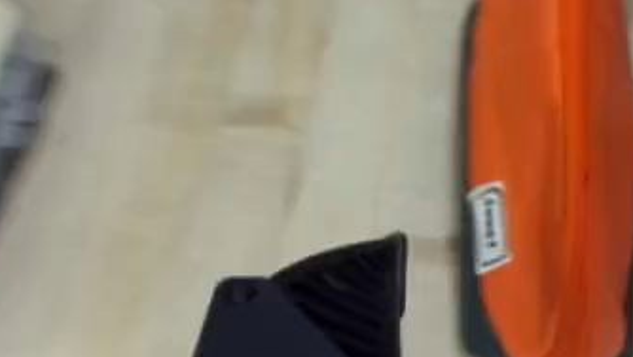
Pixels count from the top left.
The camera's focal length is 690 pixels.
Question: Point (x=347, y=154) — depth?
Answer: Somewhere near 0.352 metres.

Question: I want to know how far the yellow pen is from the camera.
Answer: I don't see a yellow pen.

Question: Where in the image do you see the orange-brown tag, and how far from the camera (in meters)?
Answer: I can't answer that: there isn't an orange-brown tag in the photo.

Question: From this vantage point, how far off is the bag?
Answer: Looks like 0.249 metres.

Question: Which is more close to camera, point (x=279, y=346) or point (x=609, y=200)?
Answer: The nearer one is point (x=279, y=346).

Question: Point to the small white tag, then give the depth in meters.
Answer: (x=489, y=228), 0.280 metres

